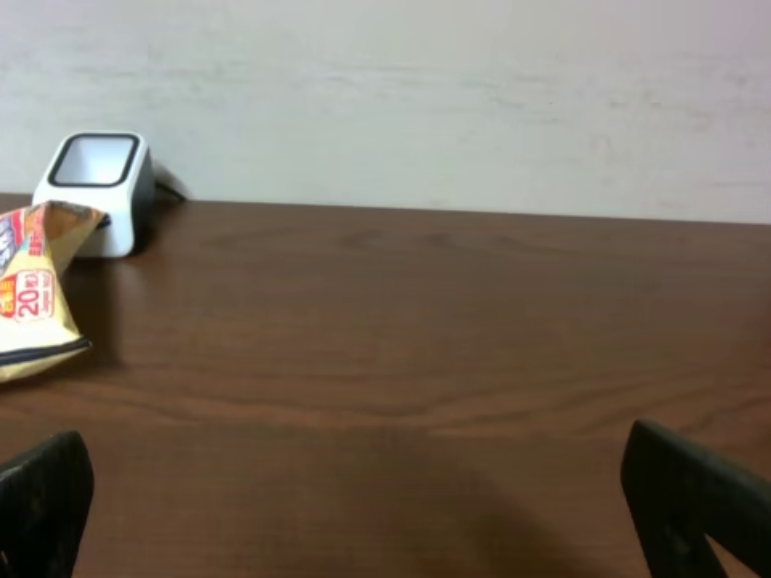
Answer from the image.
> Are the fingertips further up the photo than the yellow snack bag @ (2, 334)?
No
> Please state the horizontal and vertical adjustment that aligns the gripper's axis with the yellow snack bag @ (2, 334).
Left: 204mm, then down: 80mm
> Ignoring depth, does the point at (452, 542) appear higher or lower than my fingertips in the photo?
Lower
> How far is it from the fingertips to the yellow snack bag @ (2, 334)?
About 291mm
